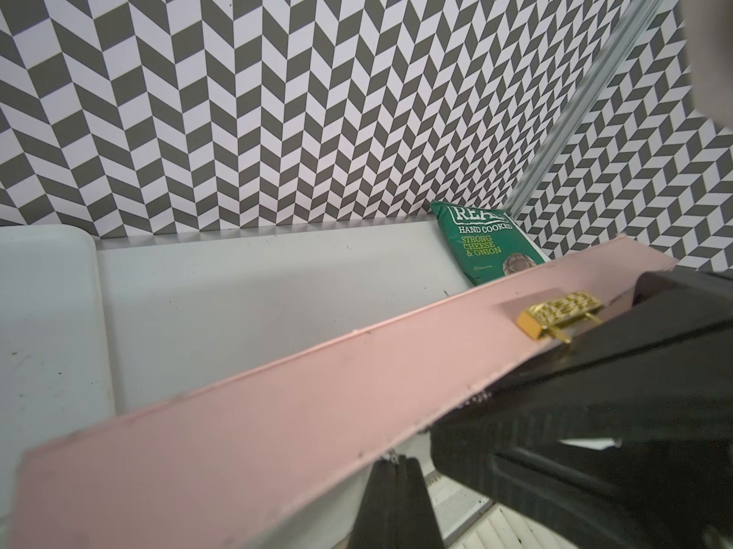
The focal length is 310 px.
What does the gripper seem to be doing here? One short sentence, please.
It seems to be holding or handling a flat pink item with a gold clasp.
What depth does the camera see pixel (526, 315) at? [cm] Use a full sentence.
Looking through the camera, pixel (526, 315) is about 9.0 centimetres away.
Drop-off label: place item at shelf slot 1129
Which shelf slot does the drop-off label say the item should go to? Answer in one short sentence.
The item should go to shelf slot 1129.
Find the distance between pixel (14, 427) and the gold clasp at (554, 317). [cm] Use a full sentence.
The distance from pixel (14, 427) to the gold clasp at (554, 317) is 35.1 centimetres.
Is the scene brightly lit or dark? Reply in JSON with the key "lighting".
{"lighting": "brightly lit"}
Which is further off, the gold clasp at (554, 317) or pixel (147, 20)? Use a full sentence.
Of the pair the gold clasp at (554, 317) and pixel (147, 20), the one farther out is pixel (147, 20).
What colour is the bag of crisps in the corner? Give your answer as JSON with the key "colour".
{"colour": "green"}
